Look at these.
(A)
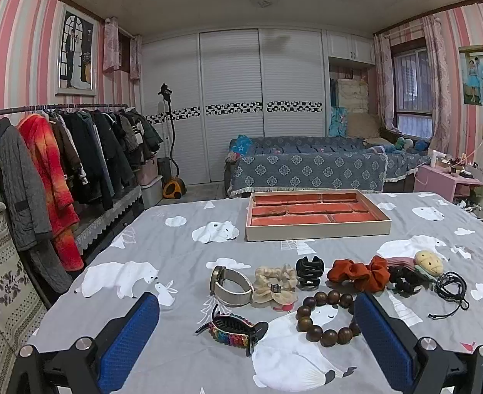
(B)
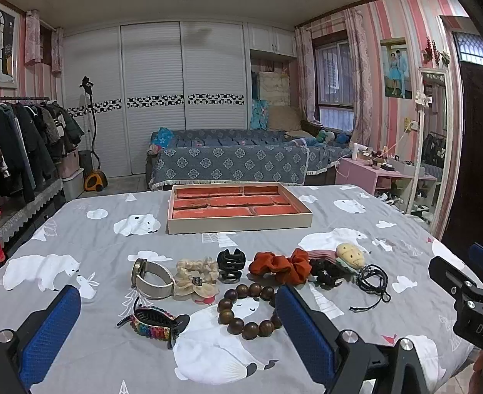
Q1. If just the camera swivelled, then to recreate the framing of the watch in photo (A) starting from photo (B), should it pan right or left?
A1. left

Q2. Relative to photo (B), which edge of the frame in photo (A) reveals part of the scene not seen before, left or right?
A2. left

